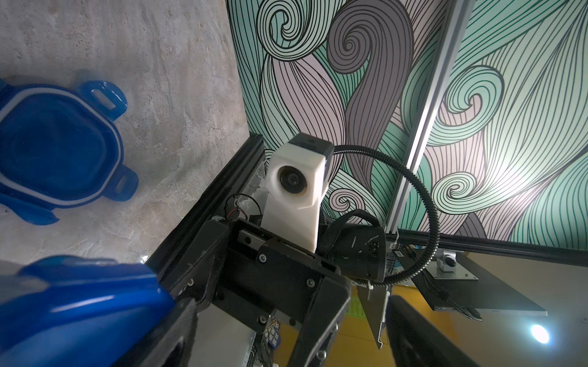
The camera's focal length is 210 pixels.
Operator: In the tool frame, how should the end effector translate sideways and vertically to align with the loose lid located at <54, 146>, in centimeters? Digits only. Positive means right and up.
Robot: [-17.2, 4.5]
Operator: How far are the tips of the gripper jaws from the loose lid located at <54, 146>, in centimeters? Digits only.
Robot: 19.7
